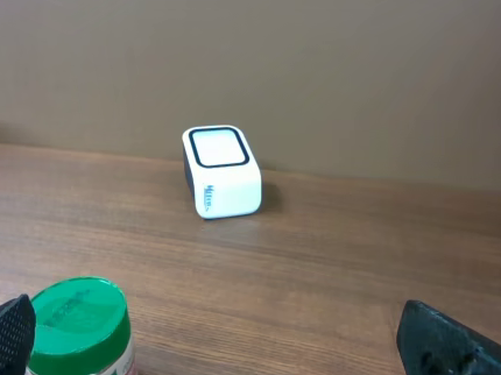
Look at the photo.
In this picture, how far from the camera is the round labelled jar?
About 19.0 cm
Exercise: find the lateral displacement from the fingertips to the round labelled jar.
6.8 cm left
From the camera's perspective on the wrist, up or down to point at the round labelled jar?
Down
